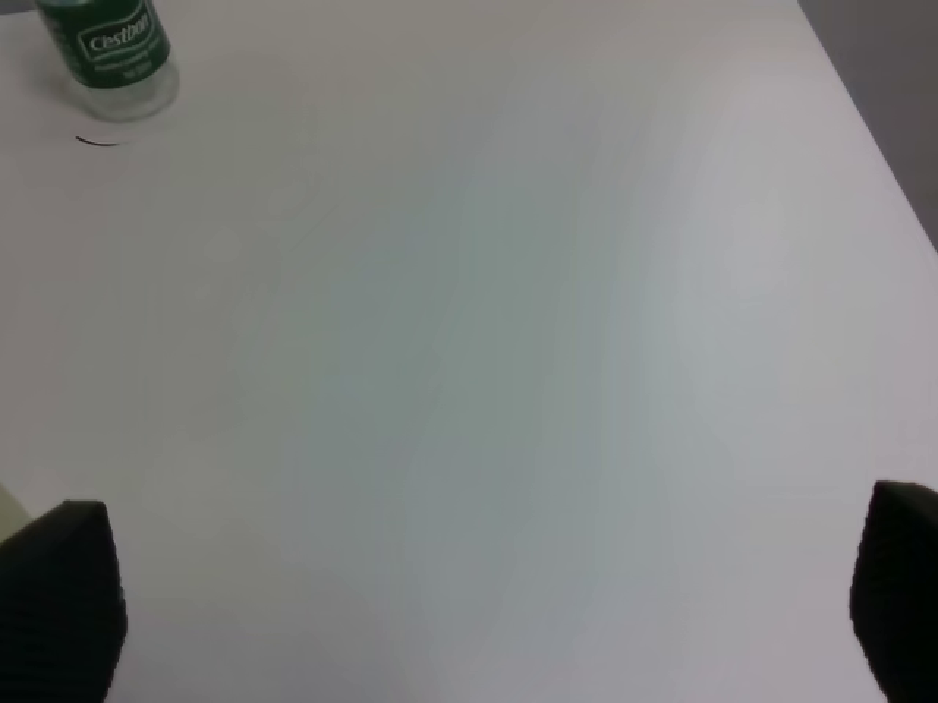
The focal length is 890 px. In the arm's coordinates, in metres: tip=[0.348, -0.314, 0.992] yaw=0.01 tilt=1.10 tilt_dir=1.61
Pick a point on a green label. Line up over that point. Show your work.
Green label: at (101, 43)
Spot straight below the gripper: below the image
Gap right in the image ≈ -0.183 m
Gap up in the image ≈ 0.358 m
Image right, in the arm's axes = (cos(yaw), sin(yaw)) = (cos(0.01), sin(0.01)) = (1.000, 0.010)
Image up, in the arm's axes = (-sin(yaw), cos(yaw)) = (-0.010, 1.000)
Move = gap right × image right + gap up × image up = -0.183 × (1.000, 0.010) + 0.358 × (-0.010, 1.000) = (-0.187, 0.356) m
Goal = tip + move = (0.348, -0.314) + (-0.187, 0.356) = (0.161, 0.042) m
Length of the move = √((-0.187)² + 0.356²) = 0.402 m
Lined up before moving (within 0.02 m)? 0.402 ≥ 0.02, so no
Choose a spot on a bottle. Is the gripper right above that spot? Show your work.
Bottle: at (113, 93)
Spot straight below the gripper: below the image
Gap right in the image ≈ -0.188 m
Gap up in the image ≈ 0.361 m
Image right, in the arm's axes = (cos(yaw), sin(yaw)) = (cos(0.01), sin(0.01)) = (1.000, 0.010)
Image up, in the arm's axes = (-sin(yaw), cos(yaw)) = (-0.010, 1.000)
Move = gap right × image right + gap up × image up = -0.188 × (1.000, 0.010) + 0.361 × (-0.010, 1.000) = (-0.192, 0.359) m
Goal = tip + move = (0.348, -0.314) + (-0.192, 0.359) = (0.156, 0.045) m
Length of the move = √((-0.192)² + 0.359²) = 0.407 m
Lined up (within 0.02 m)? 0.407 ≥ 0.02, so no
